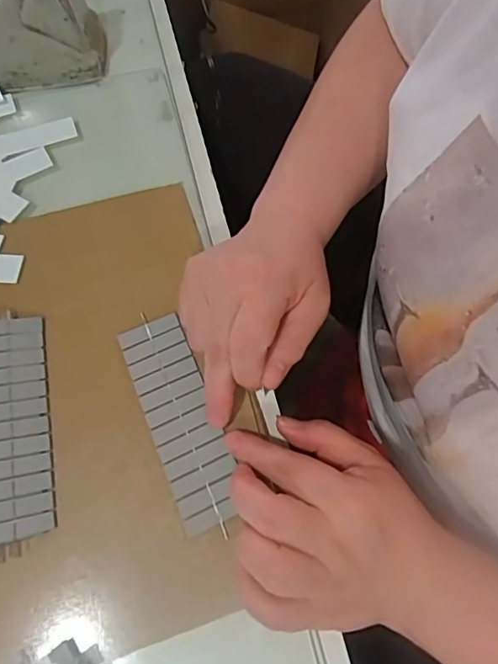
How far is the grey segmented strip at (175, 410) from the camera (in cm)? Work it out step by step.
Opposite edges: (147, 322), (219, 526)
True size ≈ 13.0 cm
Size in the image = √((219 - 147)² + (526 - 322)²) = 216 px
Focal length ≈ 540 px
Depth = focal length × true size / size in the image = 540 × 13.0 / 216 = 32.5 cm
